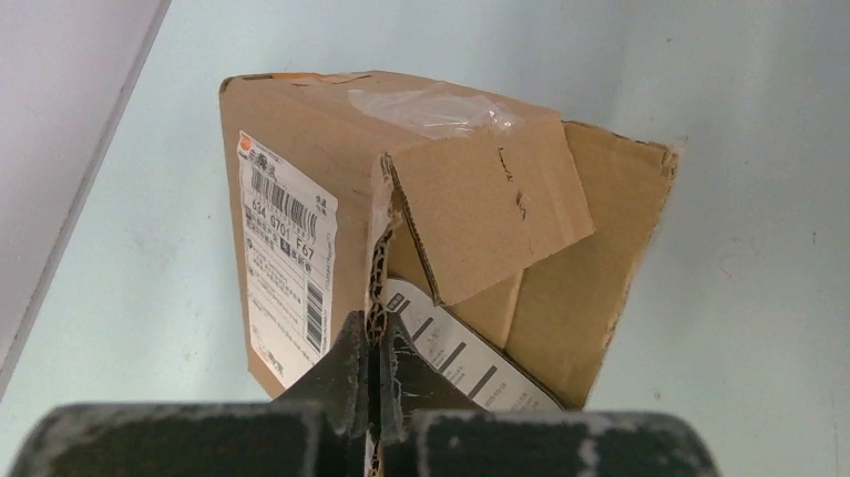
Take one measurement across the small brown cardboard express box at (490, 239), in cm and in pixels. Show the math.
True size ≈ 16.5 cm
Edge pixels: (234, 230), (645, 246)
Apparent size = √((645 − 234)² + (246 − 230)²) = 411 px
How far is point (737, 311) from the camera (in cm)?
34.8
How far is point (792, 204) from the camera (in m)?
0.36
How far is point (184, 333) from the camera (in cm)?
42.9
